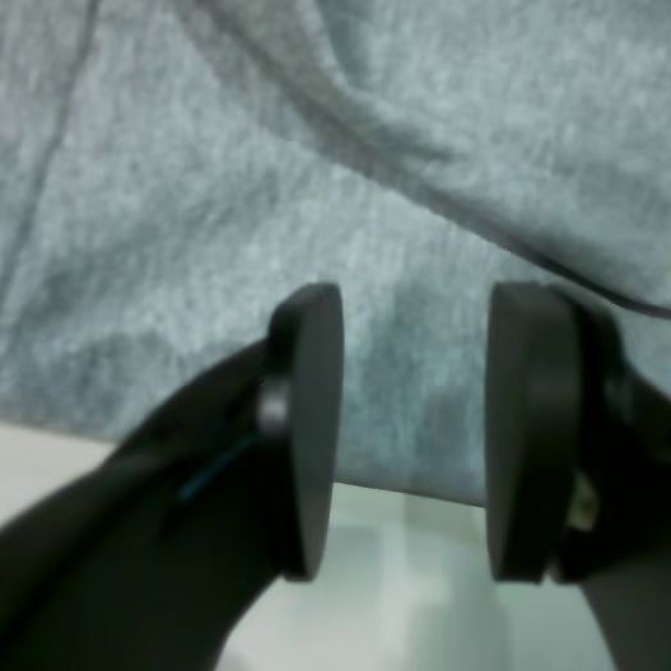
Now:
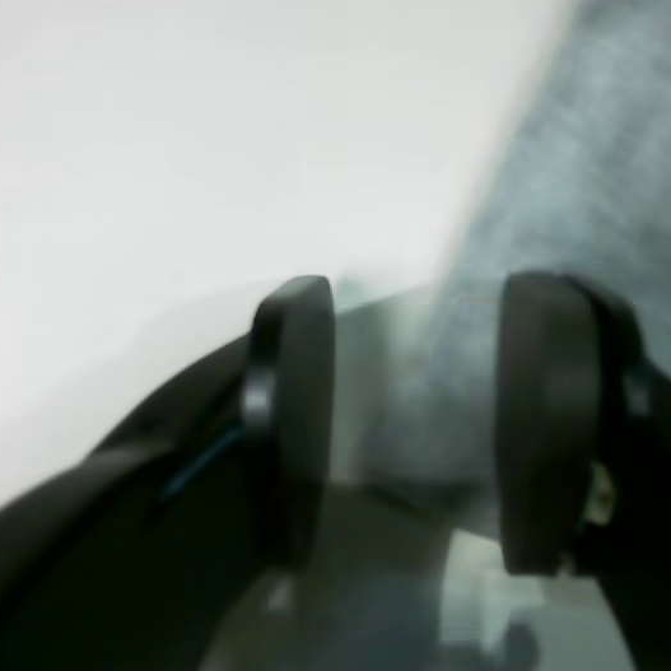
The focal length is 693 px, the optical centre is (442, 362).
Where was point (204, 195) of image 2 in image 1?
out of view
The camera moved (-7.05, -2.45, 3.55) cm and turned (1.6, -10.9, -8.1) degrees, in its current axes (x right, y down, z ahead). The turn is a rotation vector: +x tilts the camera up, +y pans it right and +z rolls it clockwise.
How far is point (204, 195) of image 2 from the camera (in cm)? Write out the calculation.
Match in image 1: out of view, so can't triangulate
Depth ≈ 11.7 cm
